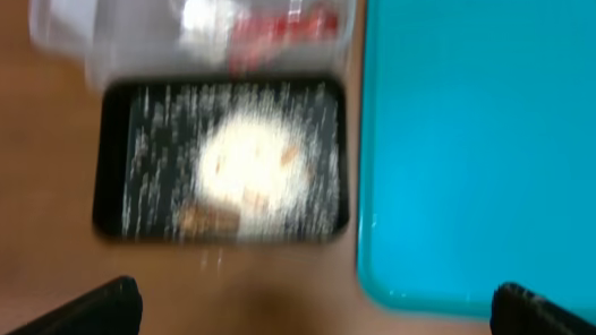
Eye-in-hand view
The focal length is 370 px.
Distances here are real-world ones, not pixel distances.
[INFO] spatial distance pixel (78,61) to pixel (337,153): 342 mm
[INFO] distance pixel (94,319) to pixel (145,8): 484 mm
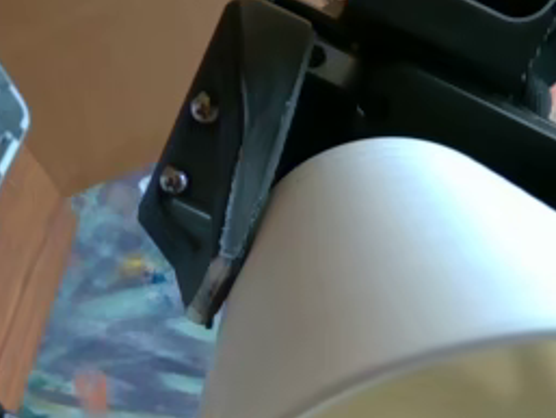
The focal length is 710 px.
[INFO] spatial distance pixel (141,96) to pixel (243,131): 783 mm
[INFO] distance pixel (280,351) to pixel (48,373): 1158 mm
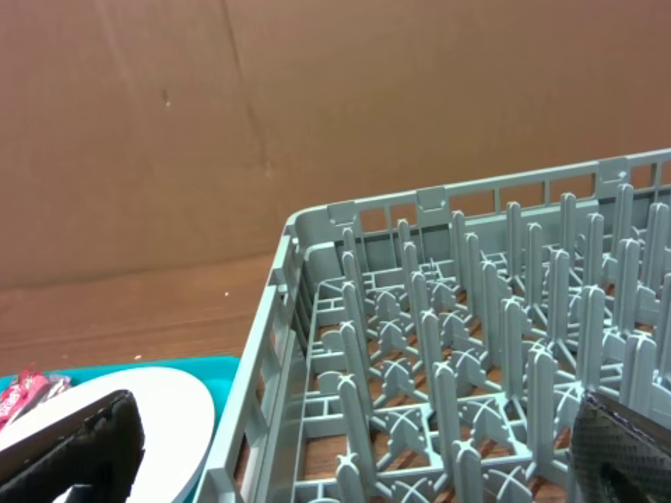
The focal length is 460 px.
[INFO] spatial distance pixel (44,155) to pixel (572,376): 665 mm
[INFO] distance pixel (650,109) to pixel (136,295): 684 mm
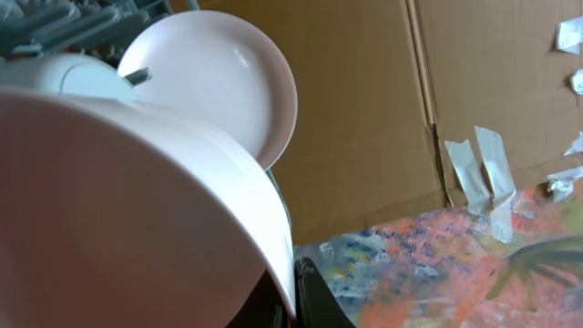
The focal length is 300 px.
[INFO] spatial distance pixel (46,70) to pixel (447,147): 700 mm
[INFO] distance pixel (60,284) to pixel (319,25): 581 mm
